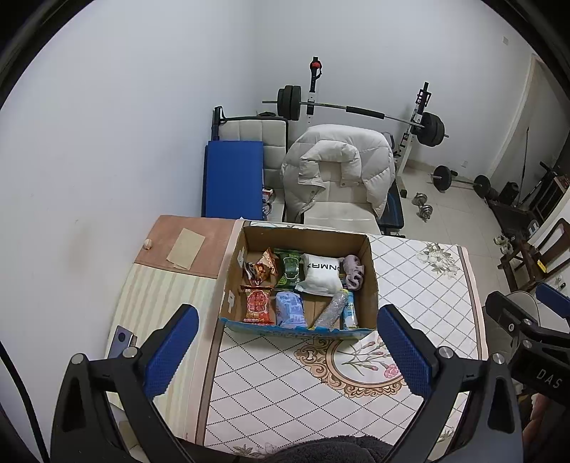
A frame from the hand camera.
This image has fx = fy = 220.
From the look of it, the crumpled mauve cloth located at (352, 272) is 53 cm from the camera.
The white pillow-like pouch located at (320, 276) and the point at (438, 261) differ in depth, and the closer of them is the white pillow-like pouch located at (320, 276).
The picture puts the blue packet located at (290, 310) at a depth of 49 cm.
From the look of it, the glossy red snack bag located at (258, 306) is 50 cm from the camera.
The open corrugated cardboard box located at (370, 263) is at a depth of 50 cm.
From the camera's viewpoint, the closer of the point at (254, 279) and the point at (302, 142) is the point at (254, 279).
